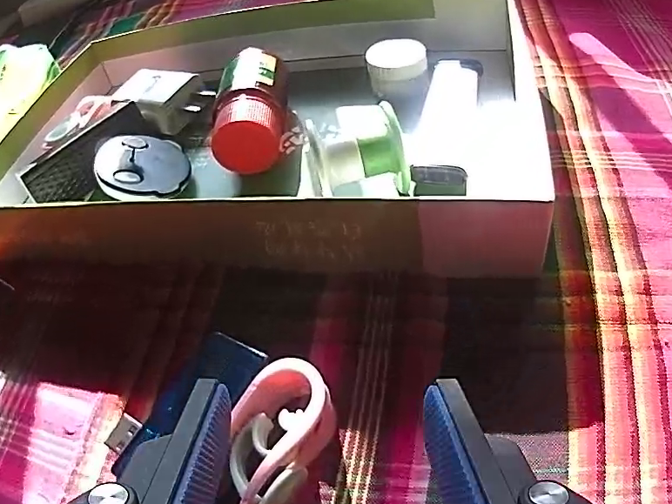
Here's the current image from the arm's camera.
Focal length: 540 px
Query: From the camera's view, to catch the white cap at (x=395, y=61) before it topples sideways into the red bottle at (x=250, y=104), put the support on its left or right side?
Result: left
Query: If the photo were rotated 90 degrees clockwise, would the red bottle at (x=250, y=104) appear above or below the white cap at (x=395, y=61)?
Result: above
